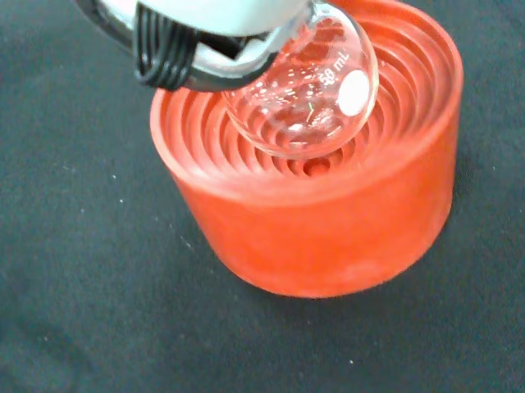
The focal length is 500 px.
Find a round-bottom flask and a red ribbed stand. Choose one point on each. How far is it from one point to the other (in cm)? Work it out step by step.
Round-bottom flask: pixel (307, 93), depth ≈ 14.3 cm
Red ribbed stand: pixel (327, 221), depth ≈ 13.0 cm
Offset across the image ≈ 3.6 cm
Depth offset = 14.3 - 13.0 = 1.3 cm
Straight-line distance = sqrt(offset across the image^2 + depth offset^2) = sqrt(3.6^2 + 1.3^2) = 3.8 cm
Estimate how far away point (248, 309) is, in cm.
16.5
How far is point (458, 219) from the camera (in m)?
0.170
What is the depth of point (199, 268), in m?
0.179
